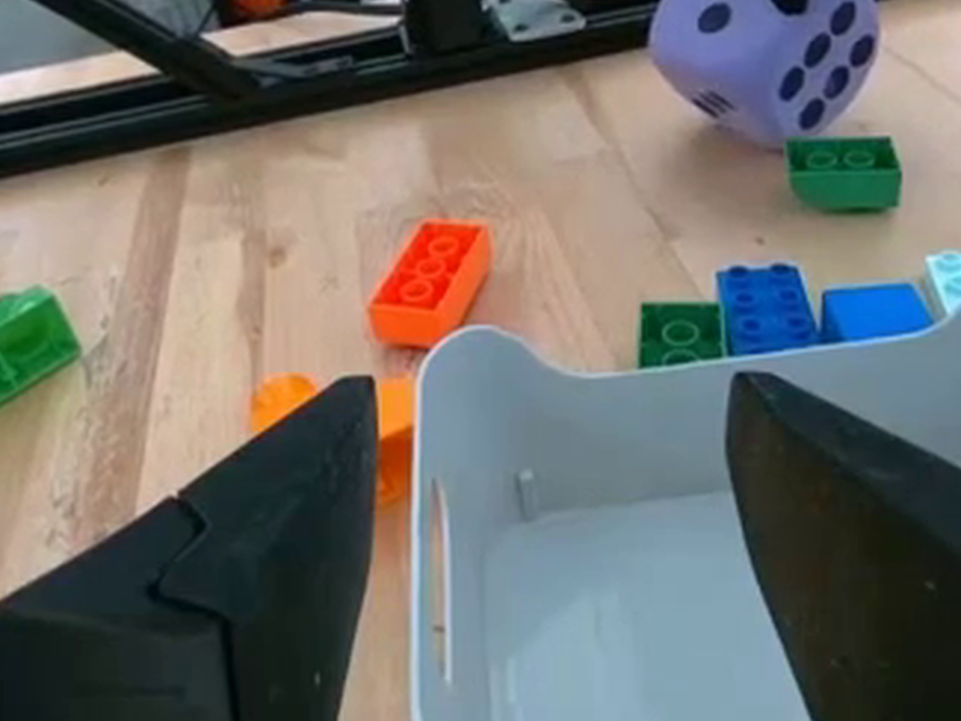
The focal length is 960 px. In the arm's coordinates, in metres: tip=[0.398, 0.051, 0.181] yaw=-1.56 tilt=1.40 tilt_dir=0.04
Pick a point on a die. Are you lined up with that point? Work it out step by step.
Die: pixel (764, 39)
Where the gripper would land if lowered straight down: below the image
Offset right in the image ≈ 0.111 m
Offset up in the image ≈ 0.326 m
Image right, in the arm's axes = (cos(yaw), sin(yaw)) = (cos(-1.56), sin(-1.56)) = (0.011, -1.000)
Image up, in the arm's axes = (-sin(yaw), cos(yaw)) = (1.000, 0.011)
Move = offset right * image right + offset up * image up = 0.111 * (0.011, -1.000) + 0.326 * (1.000, 0.011) = (0.327, -0.107) m
Target = tip + move = (0.398, 0.051) + (0.327, -0.107) = (0.725, -0.056) m
Length of the move = sqrt(0.327^2 + (-0.107)^2) = 0.344 m
Lined up (within 0.02 m)? 0.344 >= 0.02, so no
